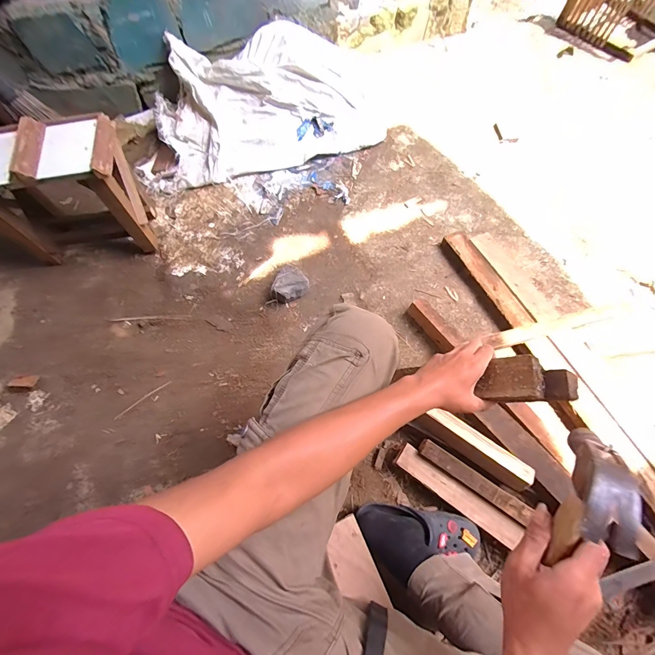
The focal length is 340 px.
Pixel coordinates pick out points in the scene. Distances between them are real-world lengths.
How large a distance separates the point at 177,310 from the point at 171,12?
3.309 feet

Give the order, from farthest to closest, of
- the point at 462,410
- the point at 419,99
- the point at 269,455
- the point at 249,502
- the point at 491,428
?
1. the point at 419,99
2. the point at 491,428
3. the point at 462,410
4. the point at 269,455
5. the point at 249,502

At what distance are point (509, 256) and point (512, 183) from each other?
0.320m

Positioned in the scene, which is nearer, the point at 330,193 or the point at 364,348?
the point at 364,348

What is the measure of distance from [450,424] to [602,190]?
3.199 ft

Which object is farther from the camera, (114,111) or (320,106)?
(114,111)

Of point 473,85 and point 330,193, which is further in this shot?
point 473,85

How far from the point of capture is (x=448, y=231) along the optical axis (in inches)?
41.20

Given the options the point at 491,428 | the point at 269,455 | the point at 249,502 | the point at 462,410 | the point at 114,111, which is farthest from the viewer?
the point at 114,111

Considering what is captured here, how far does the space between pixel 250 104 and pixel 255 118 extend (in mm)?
47

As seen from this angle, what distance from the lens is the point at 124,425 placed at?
0.847 meters

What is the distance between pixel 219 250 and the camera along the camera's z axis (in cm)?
105.2

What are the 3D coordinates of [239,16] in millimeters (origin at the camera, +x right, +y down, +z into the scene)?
(-308, -1086, 1188)

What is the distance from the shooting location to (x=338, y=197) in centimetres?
111.4

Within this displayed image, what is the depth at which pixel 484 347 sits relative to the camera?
50.1cm

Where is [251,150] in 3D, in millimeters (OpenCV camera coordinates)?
(-259, -602, 1157)

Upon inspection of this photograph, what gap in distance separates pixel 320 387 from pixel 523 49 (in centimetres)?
180.1

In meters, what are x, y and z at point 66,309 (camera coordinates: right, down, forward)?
(-0.784, -0.055, 1.023)

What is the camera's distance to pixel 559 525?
0.347 metres

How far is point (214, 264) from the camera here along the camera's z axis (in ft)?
3.381

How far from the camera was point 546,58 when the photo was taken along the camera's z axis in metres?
1.384

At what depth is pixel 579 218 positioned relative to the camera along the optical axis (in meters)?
1.068

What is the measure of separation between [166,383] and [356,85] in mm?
1199
